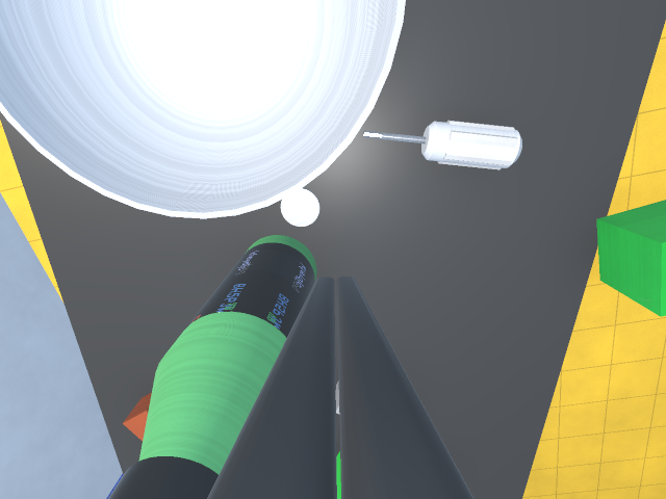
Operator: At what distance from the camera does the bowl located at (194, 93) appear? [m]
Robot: I'd say 0.180 m.
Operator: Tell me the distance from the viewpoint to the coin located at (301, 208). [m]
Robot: Somewhere near 0.203 m.
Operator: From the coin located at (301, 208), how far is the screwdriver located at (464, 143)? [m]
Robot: About 0.099 m.
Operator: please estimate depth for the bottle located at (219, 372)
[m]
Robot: I'd say 0.101 m.
